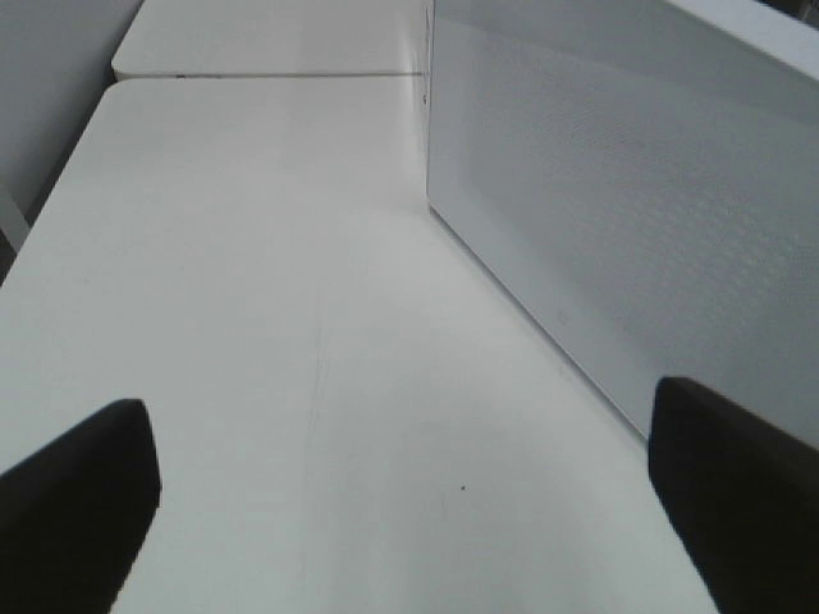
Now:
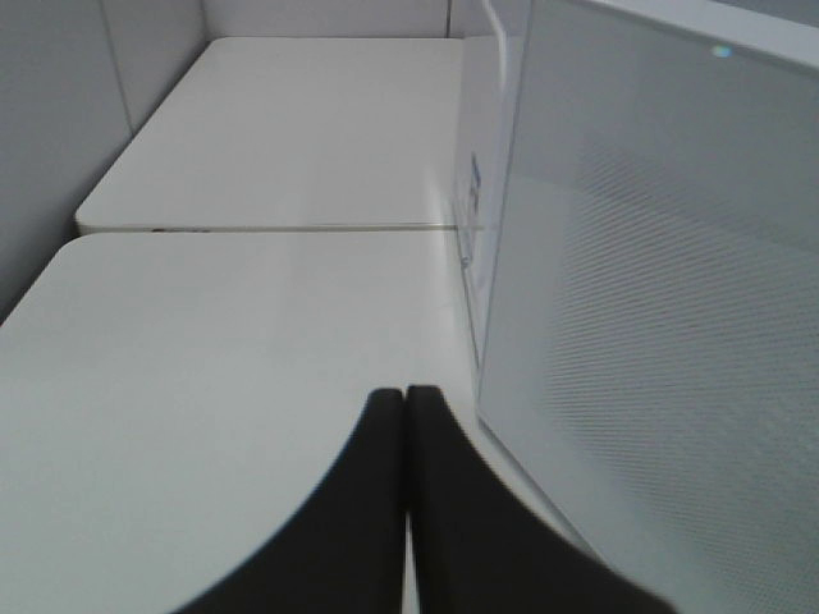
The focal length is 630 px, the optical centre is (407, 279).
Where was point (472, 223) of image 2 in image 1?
[428, 65]
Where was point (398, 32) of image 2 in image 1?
out of view
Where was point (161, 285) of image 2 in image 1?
[190, 120]
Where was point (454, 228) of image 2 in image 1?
[420, 74]
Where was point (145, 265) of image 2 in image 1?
[175, 104]
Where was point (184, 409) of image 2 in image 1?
[221, 204]
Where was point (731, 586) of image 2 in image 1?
[558, 275]
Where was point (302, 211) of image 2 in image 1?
[297, 61]
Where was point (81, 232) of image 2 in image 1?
[117, 78]
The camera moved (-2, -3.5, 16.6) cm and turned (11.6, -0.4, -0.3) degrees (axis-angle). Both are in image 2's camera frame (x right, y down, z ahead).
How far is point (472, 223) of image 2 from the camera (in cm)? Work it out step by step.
Same point in image 1: (428, 65)
Lens distortion: small
Corrected for the turn = (428, 65) rotated by (-11.6, 0.4, 0.3) degrees = (432, 200)
Shift in x = 432 - 472 = -40 px
Pixels from centre = 432 - 407 = 25 px
Depth = (focal length · move right - pixels from centre · move ahead) / shift = (630 · (-2) - 25 · 16.6) / (-40) = (-1260 - 415) / (-40) = -1675 / (-40) = 41.9 cm
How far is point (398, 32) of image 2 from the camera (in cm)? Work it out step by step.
Same point in image 1: out of view, so can't triangulate
Estimated depth ≈ 103.5 cm
